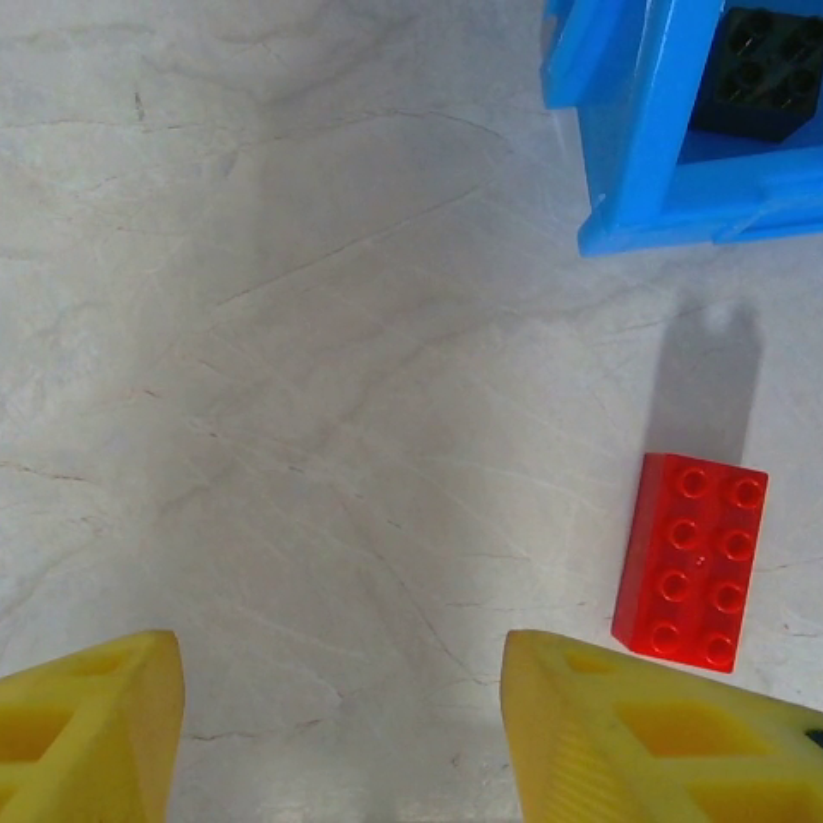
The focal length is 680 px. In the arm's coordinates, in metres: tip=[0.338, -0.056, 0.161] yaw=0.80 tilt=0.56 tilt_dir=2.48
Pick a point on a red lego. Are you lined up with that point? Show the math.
Red lego: at (690, 559)
Going straight down, the gripper lands at: (364, 556)
Error right in the picture: about 0.100 m
Error up in the picture: about 0.001 m
Picture right, in the arm's axes = (cos(yaw), sin(yaw)) = (cos(0.80), sin(0.80)) = (0.697, 0.717)
Picture up, in the arm's axes = (-sin(yaw), cos(yaw)) = (-0.717, 0.697)
Move = error right * picture right + error up * picture up = 0.100 * (0.697, 0.717) + 0.001 * (-0.717, 0.697) = (0.069, 0.072) m
Goal = tip + move = (0.338, -0.056) + (0.069, 0.072) = (0.407, 0.016) m
Length of the move = sqrt(0.069^2 + 0.072^2) = 0.100 m
Lined up (within 0.02 m)? 0.100 >= 0.02, so no
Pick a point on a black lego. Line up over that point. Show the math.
Black lego: at (767, 69)
Going straight down, the gripper lands at: (364, 556)
Error right in the picture: about 0.130 m
Error up in the picture: about 0.155 m
Picture right, in the arm's axes = (cos(yaw), sin(yaw)) = (cos(0.80), sin(0.80)) = (0.697, 0.717)
Picture up, in the arm's axes = (-sin(yaw), cos(yaw)) = (-0.717, 0.697)
Move = error right * picture right + error up * picture up = 0.130 * (0.697, 0.717) + 0.155 * (-0.717, 0.697) = (-0.021, 0.201) m
Goal = tip + move = (0.338, -0.056) + (-0.021, 0.201) = (0.317, 0.145) m
Length of the move = sqrt((-0.021)^2 + 0.201^2) = 0.202 m
Lined up to begin with (within 0.02 m)? 0.202 >= 0.02, so no
